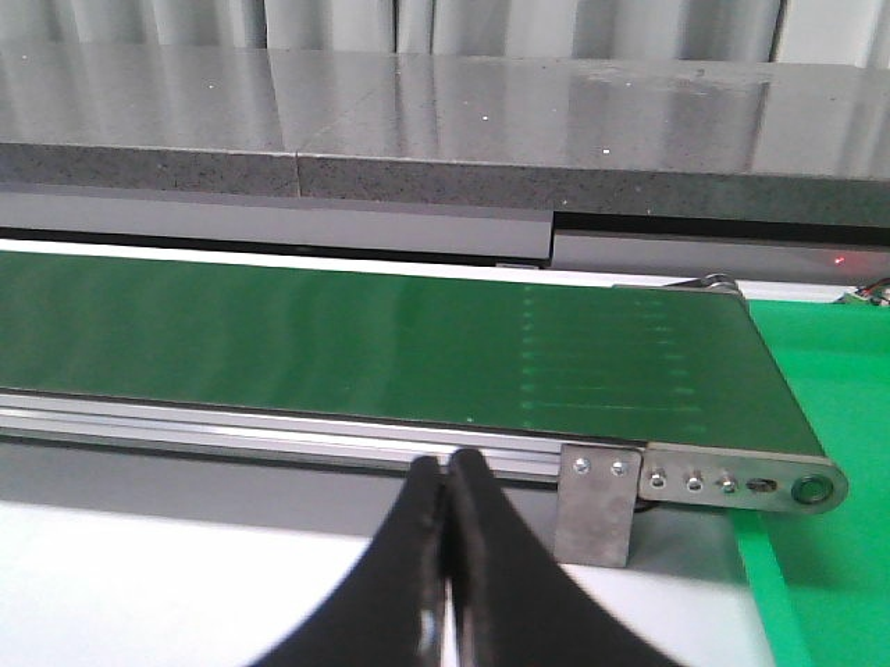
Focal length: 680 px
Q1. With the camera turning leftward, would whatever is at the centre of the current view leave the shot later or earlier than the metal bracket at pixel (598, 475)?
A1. later

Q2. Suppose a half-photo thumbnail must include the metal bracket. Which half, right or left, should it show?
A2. right

